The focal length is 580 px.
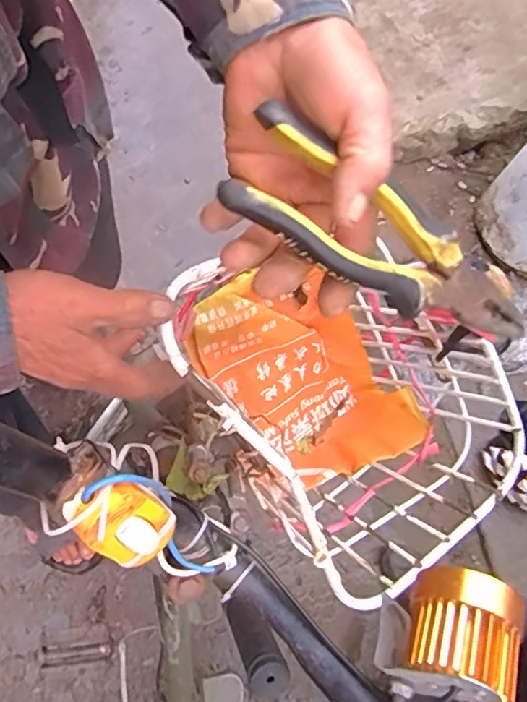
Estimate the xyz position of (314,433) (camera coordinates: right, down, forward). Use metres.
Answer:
(0.063, 0.102, 0.714)

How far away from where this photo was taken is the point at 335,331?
25.85 inches

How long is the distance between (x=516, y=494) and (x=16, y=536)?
41.14 inches

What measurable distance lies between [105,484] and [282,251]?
6.11 inches

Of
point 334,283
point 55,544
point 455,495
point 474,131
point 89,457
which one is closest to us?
point 89,457

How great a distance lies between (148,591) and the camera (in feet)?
3.684

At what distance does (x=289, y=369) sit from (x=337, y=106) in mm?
405

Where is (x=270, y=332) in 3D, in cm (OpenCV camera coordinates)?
(0.7, -1.9, 62.0)

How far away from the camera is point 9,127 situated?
0.384 metres

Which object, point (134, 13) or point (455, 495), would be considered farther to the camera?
point (134, 13)

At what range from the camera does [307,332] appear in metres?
0.648

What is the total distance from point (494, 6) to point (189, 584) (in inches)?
69.50

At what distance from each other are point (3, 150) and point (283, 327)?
32.6cm

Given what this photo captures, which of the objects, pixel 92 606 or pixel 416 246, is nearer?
pixel 416 246

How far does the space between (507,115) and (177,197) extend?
883 mm

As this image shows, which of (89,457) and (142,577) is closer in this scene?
(89,457)

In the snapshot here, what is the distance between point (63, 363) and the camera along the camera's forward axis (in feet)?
1.230

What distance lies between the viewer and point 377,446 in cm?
66.9

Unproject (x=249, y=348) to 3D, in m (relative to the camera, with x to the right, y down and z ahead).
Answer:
(-0.015, -0.002, 0.618)

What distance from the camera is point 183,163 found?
57.36 inches

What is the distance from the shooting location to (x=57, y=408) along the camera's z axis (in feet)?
4.058

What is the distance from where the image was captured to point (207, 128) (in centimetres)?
145.8

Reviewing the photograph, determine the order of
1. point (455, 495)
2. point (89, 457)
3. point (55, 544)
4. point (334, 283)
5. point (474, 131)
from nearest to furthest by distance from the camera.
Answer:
point (89, 457) → point (334, 283) → point (55, 544) → point (455, 495) → point (474, 131)
